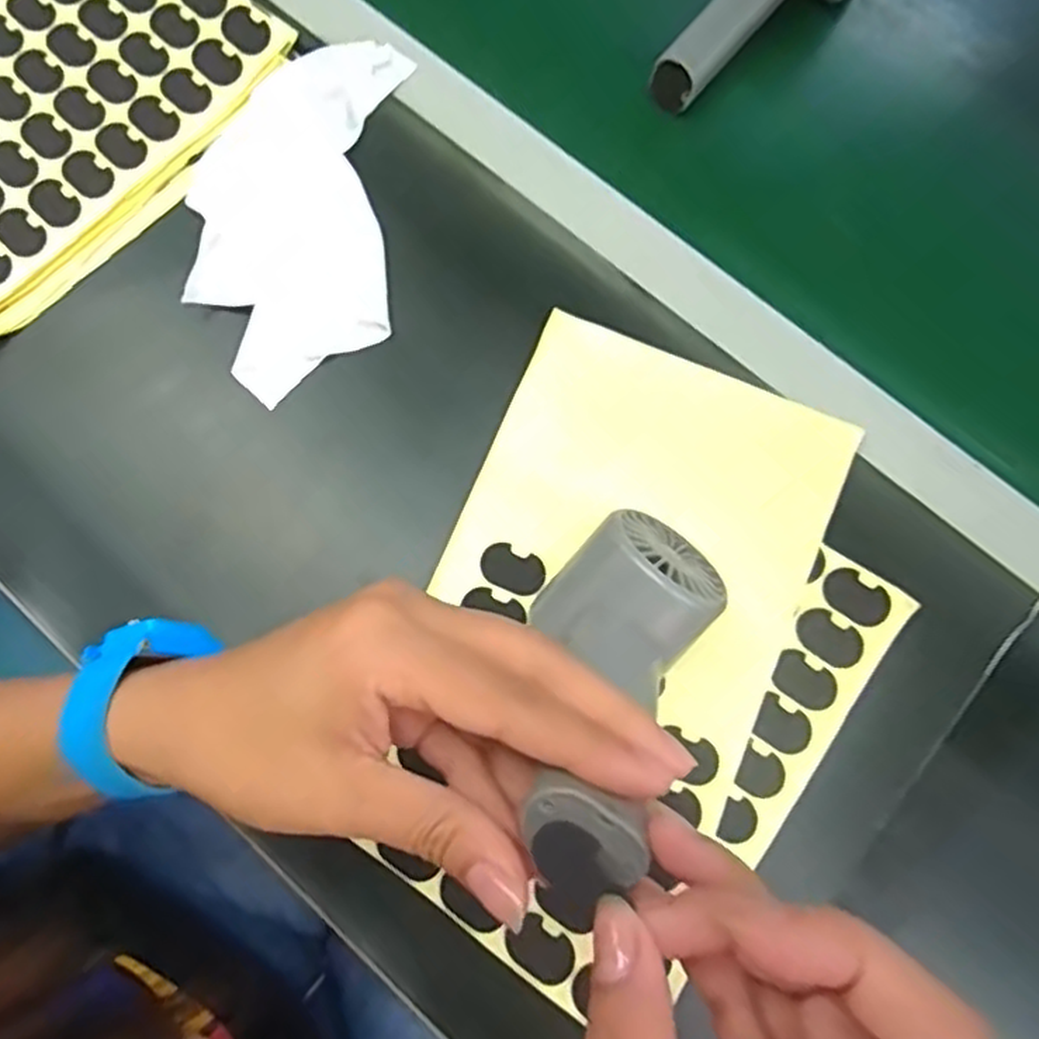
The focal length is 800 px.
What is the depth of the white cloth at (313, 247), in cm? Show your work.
Edge pixels: (304, 54), (275, 407)
True size: about 17.2 cm
Apparent size = sqrt((304 - 275)^2 + (407 - 54)^2) = 354 px
Depth = focal length * true size / apparent size = 800 * 17.2 / 354 = 38.9 cm
